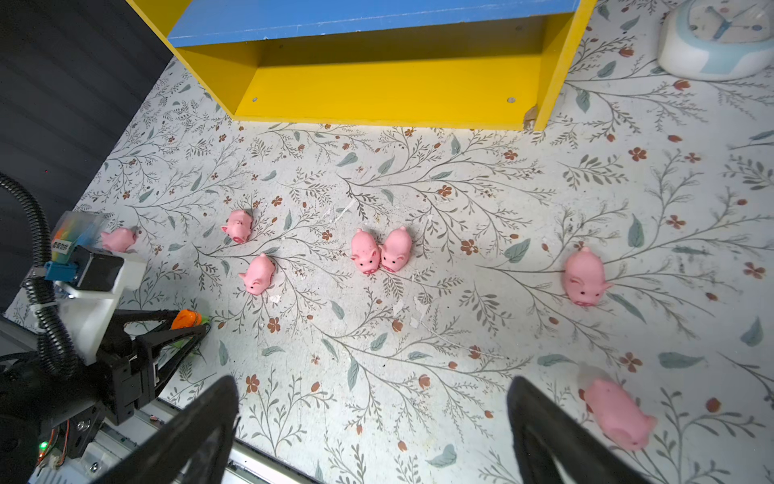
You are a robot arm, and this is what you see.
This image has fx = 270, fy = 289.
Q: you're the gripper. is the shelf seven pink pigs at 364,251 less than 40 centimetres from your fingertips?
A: Yes
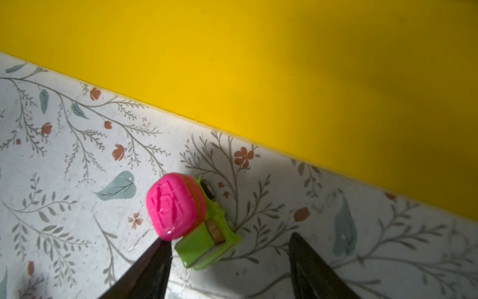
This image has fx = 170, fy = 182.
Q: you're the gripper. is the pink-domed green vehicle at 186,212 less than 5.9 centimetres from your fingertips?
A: Yes
